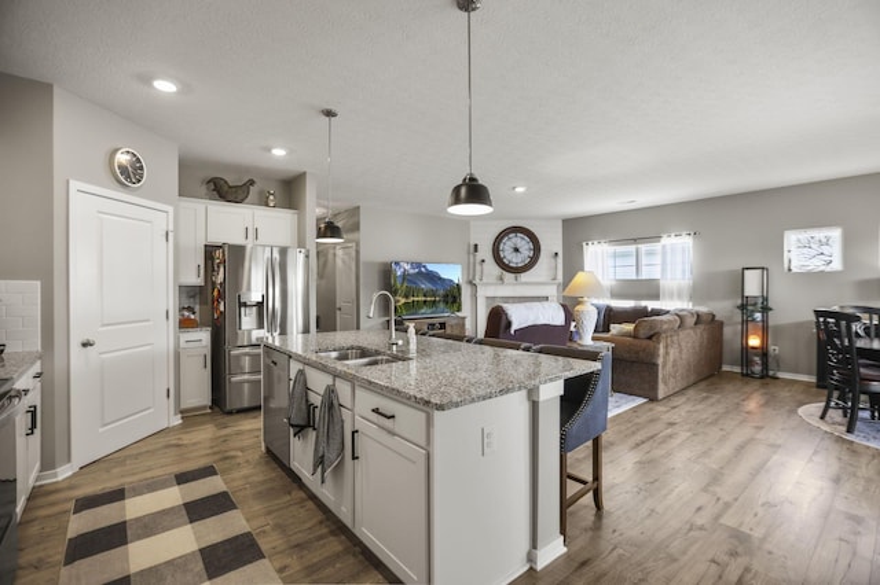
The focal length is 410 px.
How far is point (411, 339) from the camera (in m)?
2.549
